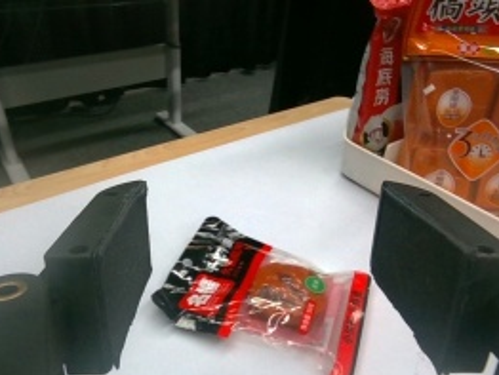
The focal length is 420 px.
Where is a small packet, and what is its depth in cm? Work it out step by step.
Position in the image: (239, 288)
Edge pixels: (176, 264), (360, 331)
Size in the image = sqrt((360 - 176)**2 + (331 - 264)**2) = 196 px
Physical size ~ 15.5 cm
Distance = focal length * physical size / size in the image = 420 * 15.5 / 196 = 33.2 cm
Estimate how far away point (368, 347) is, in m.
0.308
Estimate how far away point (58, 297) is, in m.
0.076
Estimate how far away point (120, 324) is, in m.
0.086
